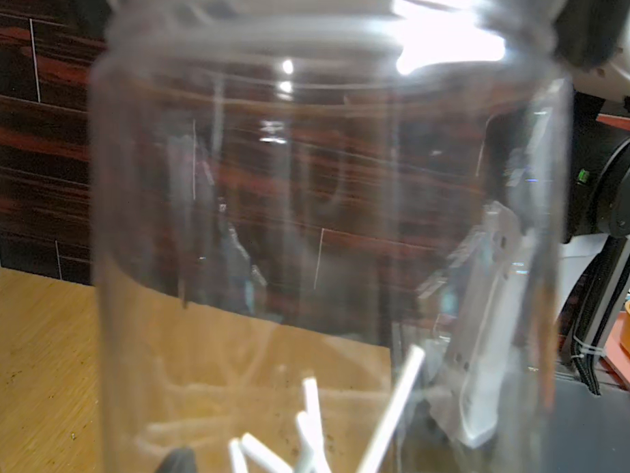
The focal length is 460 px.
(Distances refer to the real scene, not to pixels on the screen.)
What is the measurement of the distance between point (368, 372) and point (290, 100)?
0.129 feet

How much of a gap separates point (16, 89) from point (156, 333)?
2.534ft

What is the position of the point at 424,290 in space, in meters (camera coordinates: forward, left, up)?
(0.075, -0.018, -0.008)

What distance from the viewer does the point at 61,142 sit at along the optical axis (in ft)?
2.313

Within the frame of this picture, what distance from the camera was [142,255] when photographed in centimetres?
7.9

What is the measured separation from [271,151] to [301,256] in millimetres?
15

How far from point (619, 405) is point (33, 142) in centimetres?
95.6

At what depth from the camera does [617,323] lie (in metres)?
0.752

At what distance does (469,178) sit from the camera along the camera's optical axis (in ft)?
0.256

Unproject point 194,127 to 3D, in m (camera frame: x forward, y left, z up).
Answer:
(0.068, 0.018, 0.015)

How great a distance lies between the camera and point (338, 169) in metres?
0.068

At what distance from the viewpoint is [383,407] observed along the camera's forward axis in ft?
0.222

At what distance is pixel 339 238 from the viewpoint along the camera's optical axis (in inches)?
2.73

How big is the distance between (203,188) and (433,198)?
0.037 meters

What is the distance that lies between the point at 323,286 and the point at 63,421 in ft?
1.905

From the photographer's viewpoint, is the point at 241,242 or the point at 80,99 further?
the point at 80,99

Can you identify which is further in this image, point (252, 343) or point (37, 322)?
point (37, 322)

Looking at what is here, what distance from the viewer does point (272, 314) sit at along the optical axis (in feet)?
0.229

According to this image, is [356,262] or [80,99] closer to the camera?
[356,262]

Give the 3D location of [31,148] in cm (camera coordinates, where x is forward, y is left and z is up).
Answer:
(71.5, 44.9, 13.1)

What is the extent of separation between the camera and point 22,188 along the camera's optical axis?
74.6 cm
